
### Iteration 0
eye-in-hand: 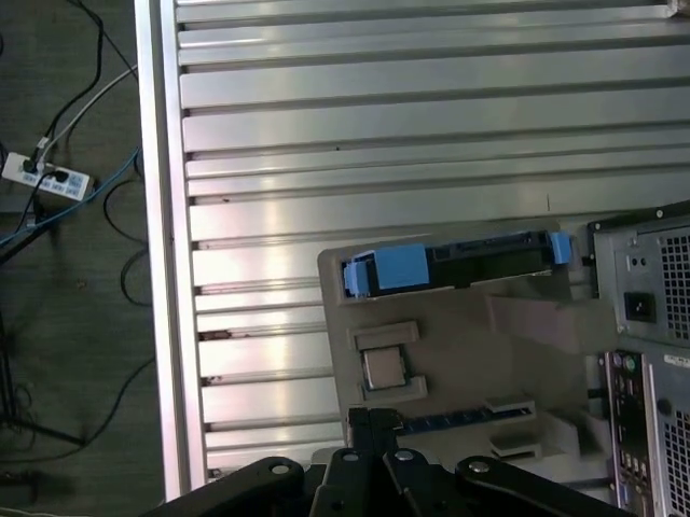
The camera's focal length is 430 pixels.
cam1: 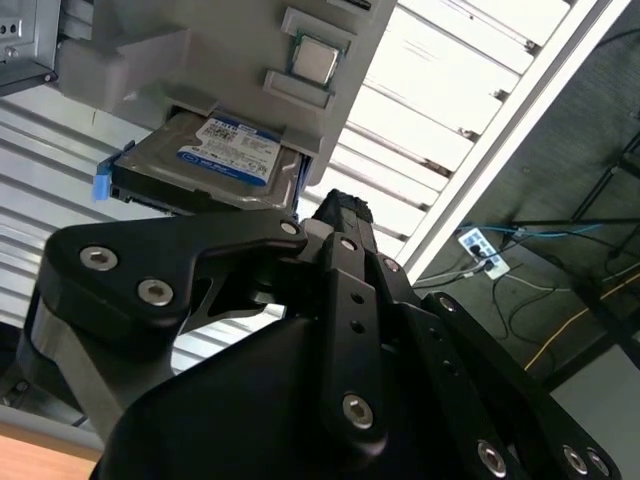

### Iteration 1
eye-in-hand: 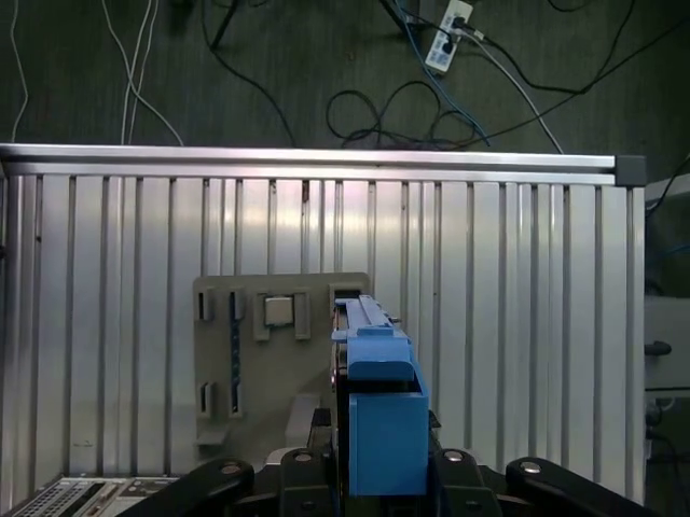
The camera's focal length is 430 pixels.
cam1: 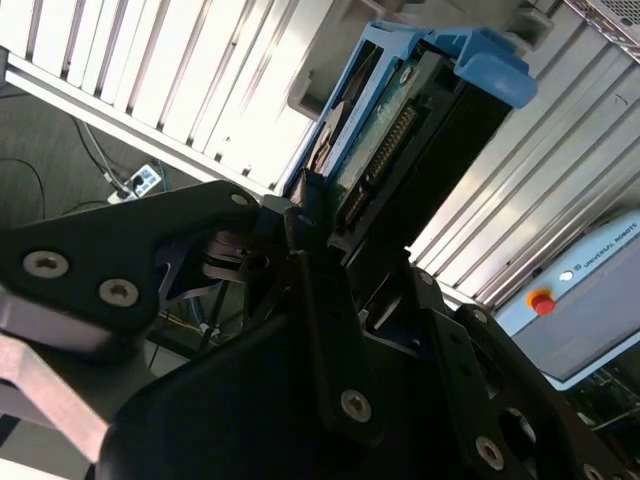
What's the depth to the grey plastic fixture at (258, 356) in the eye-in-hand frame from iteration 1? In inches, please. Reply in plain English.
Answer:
The estimated depth of the grey plastic fixture at (258, 356) in the eye-in-hand frame from iteration 1 from the camera is 19.7in.
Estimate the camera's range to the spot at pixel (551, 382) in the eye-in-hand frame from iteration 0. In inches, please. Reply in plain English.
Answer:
The distance between the lens and the spot at pixel (551, 382) in the eye-in-hand frame from iteration 0 is 14.7in.

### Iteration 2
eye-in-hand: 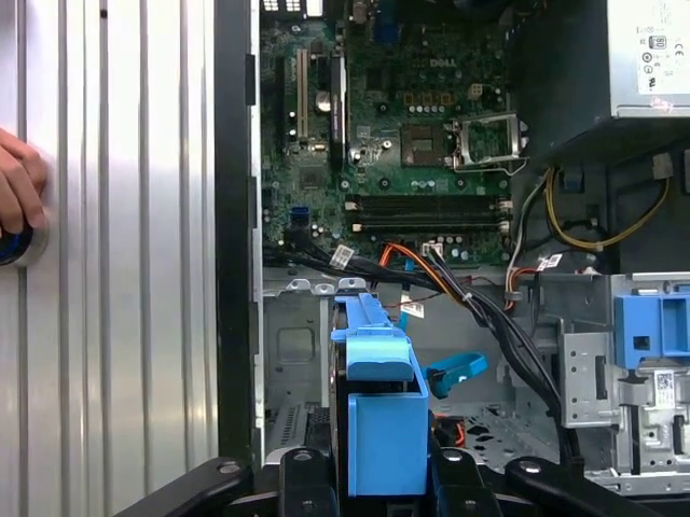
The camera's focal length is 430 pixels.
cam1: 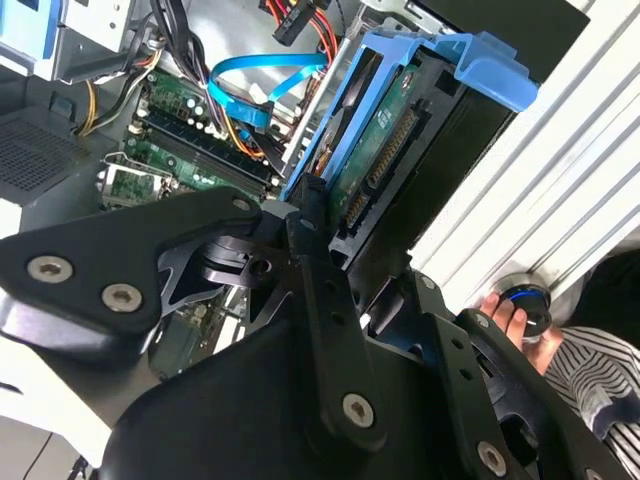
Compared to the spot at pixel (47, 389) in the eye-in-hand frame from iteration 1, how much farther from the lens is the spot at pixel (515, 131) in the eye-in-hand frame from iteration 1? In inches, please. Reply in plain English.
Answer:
Depth-wise, the spot at pixel (515, 131) in the eye-in-hand frame from iteration 1 exceeds the spot at pixel (47, 389) in the eye-in-hand frame from iteration 1 by 34.4in.
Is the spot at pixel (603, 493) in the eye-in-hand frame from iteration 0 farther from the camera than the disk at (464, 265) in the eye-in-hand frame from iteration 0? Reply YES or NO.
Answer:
YES
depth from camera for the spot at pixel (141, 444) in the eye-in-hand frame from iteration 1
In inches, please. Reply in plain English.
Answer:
In camera coordinates, the spot at pixel (141, 444) in the eye-in-hand frame from iteration 1 has a depth of 19.8in.
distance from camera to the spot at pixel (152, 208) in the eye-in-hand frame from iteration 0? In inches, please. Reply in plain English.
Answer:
The camera's distance to the spot at pixel (152, 208) in the eye-in-hand frame from iteration 0 comes out to 14.8in.
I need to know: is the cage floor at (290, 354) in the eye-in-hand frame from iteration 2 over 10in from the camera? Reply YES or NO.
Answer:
YES
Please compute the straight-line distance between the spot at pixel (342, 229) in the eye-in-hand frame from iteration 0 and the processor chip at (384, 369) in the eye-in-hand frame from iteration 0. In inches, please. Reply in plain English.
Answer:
As the crow flies, the spot at pixel (342, 229) in the eye-in-hand frame from iteration 0 to the processor chip at (384, 369) in the eye-in-hand frame from iteration 0 is 5.0in.
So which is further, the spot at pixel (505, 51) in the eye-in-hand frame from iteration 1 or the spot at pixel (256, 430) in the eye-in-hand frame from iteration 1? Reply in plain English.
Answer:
Between the spot at pixel (505, 51) in the eye-in-hand frame from iteration 1 and the spot at pixel (256, 430) in the eye-in-hand frame from iteration 1, the greater distance from the camera belongs to the spot at pixel (505, 51) in the eye-in-hand frame from iteration 1.
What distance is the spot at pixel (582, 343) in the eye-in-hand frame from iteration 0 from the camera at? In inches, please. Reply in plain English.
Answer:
The camera's distance to the spot at pixel (582, 343) in the eye-in-hand frame from iteration 0 comes out to 9.2in.
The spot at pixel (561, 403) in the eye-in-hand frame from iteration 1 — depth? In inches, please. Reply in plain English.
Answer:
The spot at pixel (561, 403) in the eye-in-hand frame from iteration 1 is at a depth of 20.3in.
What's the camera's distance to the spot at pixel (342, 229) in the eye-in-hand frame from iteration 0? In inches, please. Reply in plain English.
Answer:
The estimated depth of the spot at pixel (342, 229) in the eye-in-hand frame from iteration 0 from the camera is 15.0in.
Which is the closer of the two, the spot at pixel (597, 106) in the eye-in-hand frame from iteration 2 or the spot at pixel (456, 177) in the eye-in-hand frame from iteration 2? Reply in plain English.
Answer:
Between the spot at pixel (597, 106) in the eye-in-hand frame from iteration 2 and the spot at pixel (456, 177) in the eye-in-hand frame from iteration 2, the one more in the foreground is the spot at pixel (597, 106) in the eye-in-hand frame from iteration 2.
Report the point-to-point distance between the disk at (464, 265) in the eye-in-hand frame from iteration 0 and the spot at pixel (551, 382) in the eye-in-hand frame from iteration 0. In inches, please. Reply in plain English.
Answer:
A straight line from the disk at (464, 265) in the eye-in-hand frame from iteration 0 to the spot at pixel (551, 382) in the eye-in-hand frame from iteration 0 would be 8.5in long.
